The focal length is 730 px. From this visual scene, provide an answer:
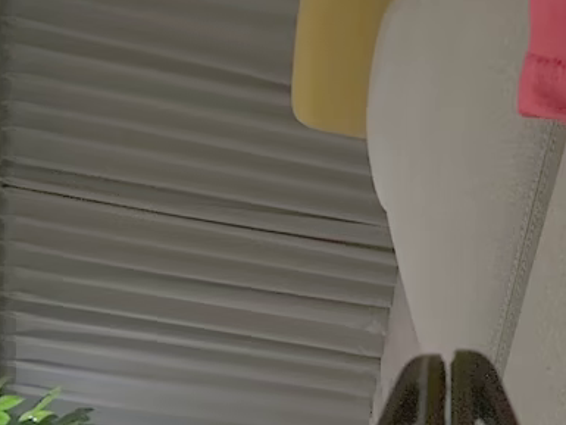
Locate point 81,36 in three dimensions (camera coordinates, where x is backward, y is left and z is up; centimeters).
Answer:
(-385.1, 91.6, 81.1)

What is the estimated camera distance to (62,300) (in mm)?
4146

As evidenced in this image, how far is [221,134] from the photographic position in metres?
3.877

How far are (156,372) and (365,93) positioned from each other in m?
2.079

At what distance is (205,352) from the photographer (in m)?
4.132

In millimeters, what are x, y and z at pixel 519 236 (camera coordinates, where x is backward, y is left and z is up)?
(-566, -189, -17)

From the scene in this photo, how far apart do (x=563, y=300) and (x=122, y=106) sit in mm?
3728

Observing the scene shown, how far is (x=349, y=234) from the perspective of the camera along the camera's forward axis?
3.914 meters

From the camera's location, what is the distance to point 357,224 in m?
3.899

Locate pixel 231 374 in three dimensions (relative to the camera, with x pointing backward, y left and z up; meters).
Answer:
(-4.145, 0.287, -0.909)

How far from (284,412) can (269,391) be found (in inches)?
6.05

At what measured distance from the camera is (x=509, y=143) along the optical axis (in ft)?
1.934

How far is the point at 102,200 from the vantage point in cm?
400.9

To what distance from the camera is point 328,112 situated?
10.233ft

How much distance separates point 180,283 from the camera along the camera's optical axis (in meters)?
4.063

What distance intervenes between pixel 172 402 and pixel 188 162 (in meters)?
1.354
